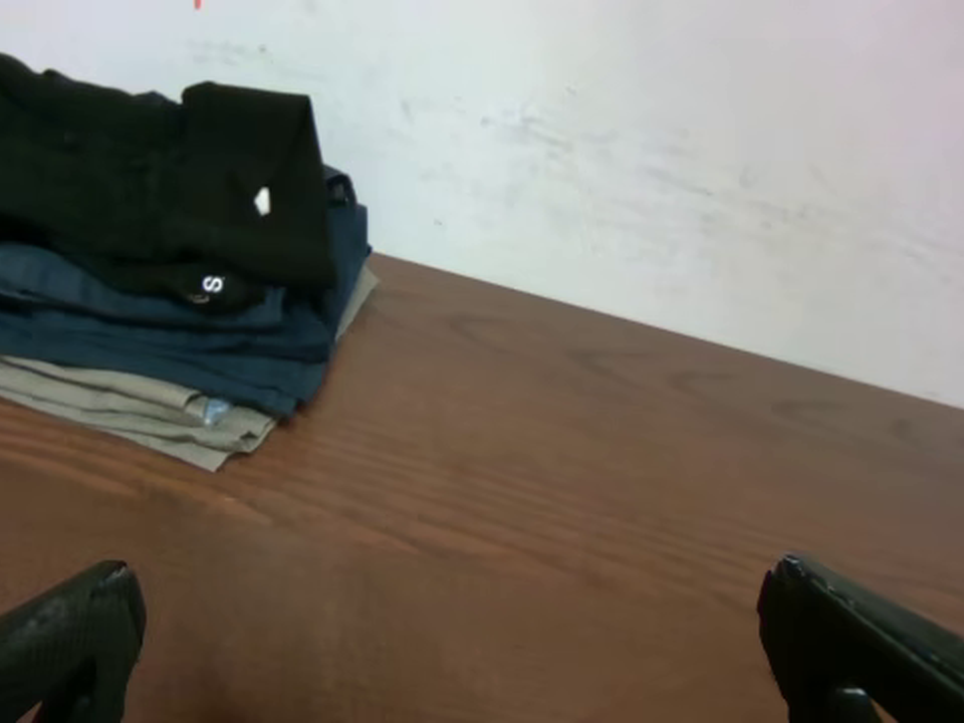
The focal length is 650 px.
The forward distance from the fingertips along the tool axis to the cloth at (103, 173) is 30.1 cm.
To center the cloth at (103, 173) on the tool axis, the gripper moves 19.6 cm to the left and 0.8 cm up.
